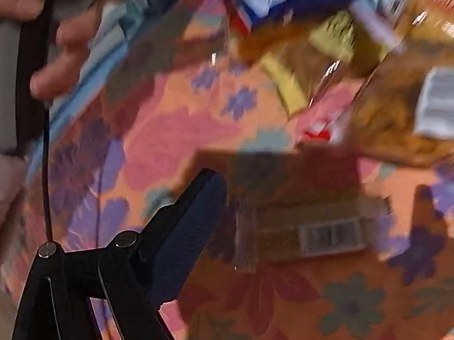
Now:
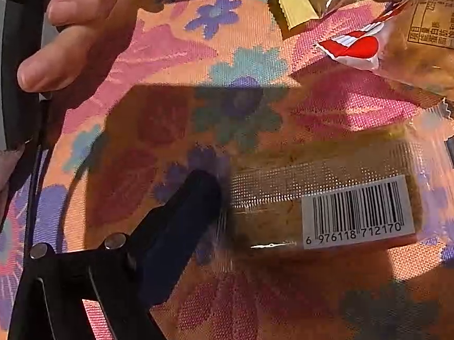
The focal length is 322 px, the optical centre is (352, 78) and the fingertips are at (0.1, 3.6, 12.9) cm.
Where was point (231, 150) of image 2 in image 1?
[257, 198]
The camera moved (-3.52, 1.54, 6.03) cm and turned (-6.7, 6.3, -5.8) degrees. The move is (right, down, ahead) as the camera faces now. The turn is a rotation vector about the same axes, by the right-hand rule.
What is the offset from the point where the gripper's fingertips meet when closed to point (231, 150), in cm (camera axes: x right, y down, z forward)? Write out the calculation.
Same point in image 1: (257, 198)
Lens distortion: too large to triangulate
Estimated depth: about 11.3 cm
Right of the camera: about -4.6 cm
Down from the camera: about 2.7 cm
From the fingertips = (right, down, depth) - fingertips = (-4.6, 2.7, 11.3) - (0.1, 3.6, 12.9) = (-4.7, -0.9, -1.6) cm
Between the fingers? maybe
